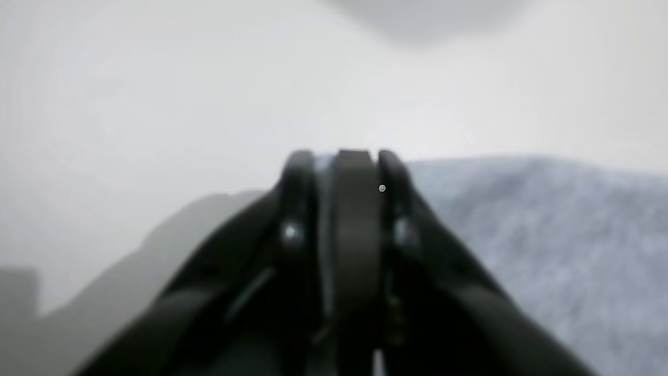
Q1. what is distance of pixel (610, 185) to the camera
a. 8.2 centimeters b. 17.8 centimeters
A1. b.

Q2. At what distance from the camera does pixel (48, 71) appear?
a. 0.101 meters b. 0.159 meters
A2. b.

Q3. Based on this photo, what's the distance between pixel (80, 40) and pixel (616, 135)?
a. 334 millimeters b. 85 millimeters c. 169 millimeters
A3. c.

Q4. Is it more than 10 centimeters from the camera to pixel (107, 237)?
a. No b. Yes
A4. b.

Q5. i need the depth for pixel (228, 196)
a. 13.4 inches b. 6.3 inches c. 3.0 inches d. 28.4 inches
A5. b.

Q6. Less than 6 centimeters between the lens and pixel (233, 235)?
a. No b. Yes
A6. a.

